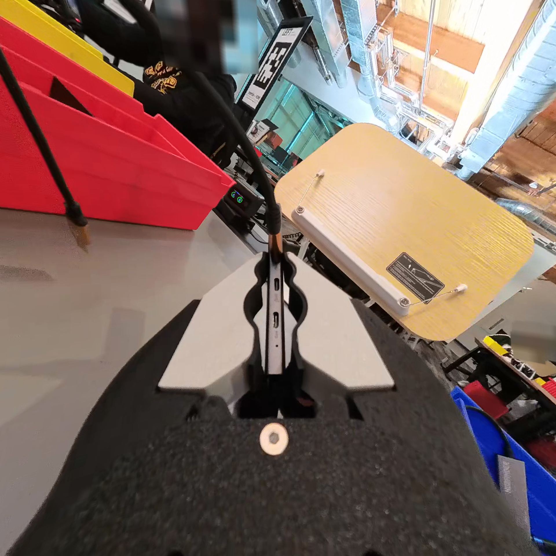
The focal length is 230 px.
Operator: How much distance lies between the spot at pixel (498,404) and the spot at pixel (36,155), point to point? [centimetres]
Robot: 474.7 centimetres
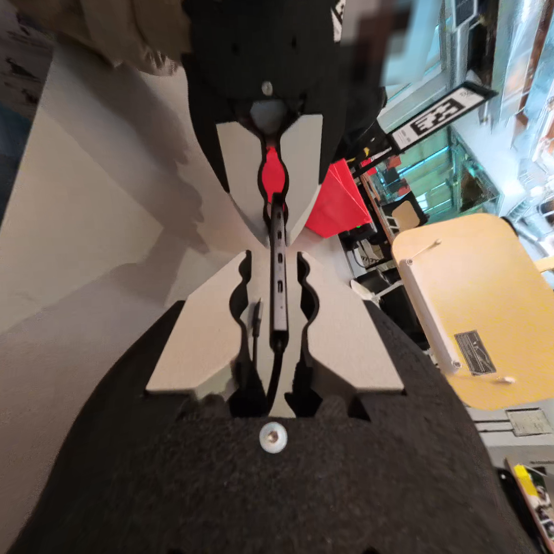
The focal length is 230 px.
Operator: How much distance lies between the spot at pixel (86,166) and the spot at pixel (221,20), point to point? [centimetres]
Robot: 12.2 centimetres
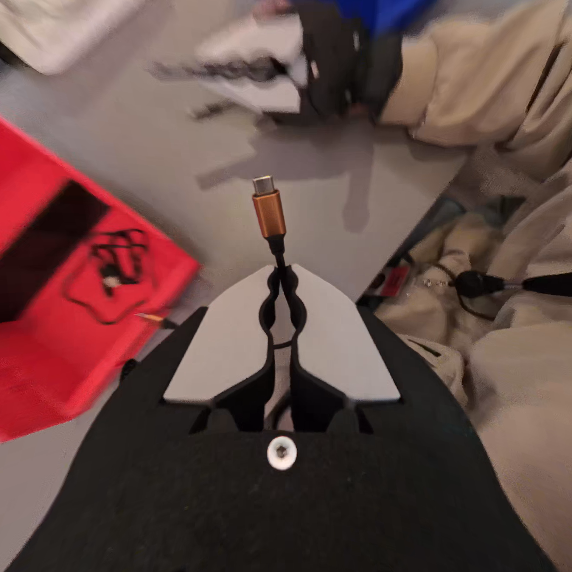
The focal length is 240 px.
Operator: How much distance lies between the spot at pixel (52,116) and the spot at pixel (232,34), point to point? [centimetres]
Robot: 30.0 centimetres
